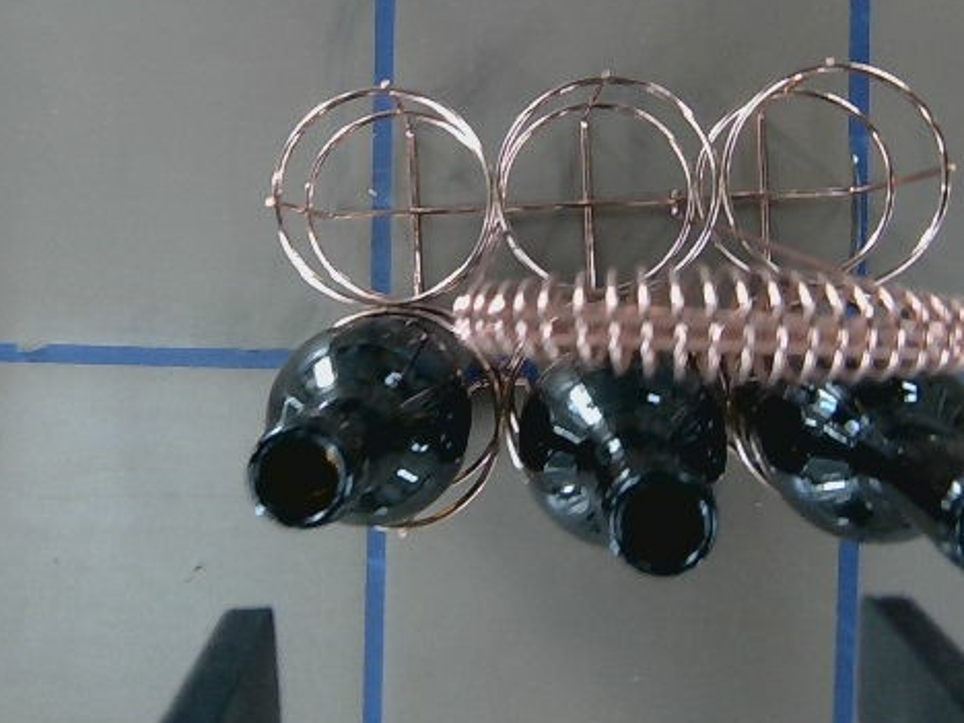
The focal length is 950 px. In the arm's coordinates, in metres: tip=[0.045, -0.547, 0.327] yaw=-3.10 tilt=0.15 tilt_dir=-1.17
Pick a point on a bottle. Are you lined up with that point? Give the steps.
Bottle: at (369, 408)
Spot straight below the gripper: (554, 466)
Gap right in the picture: about -0.052 m
Gap up in the picture: about 0.025 m
Picture right, in the arm's axes = (cos(yaw), sin(yaw)) = (cos(-3.10), sin(-3.10)) = (-0.999, -0.042)
Picture up, in the arm's axes = (-sin(yaw), cos(yaw)) = (0.042, -0.999)
Move = gap right * picture right + gap up * picture up = -0.052 * (-0.999, -0.042) + 0.025 * (0.042, -0.999) = (0.053, -0.023) m
Target = tip + move = (0.045, -0.547) + (0.053, -0.023) = (0.098, -0.570) m
Distance to move = sqrt(0.053^2 + (-0.023)^2) = 0.058 m
Lined up (within 0.02 m)? 0.058 >= 0.02, so no
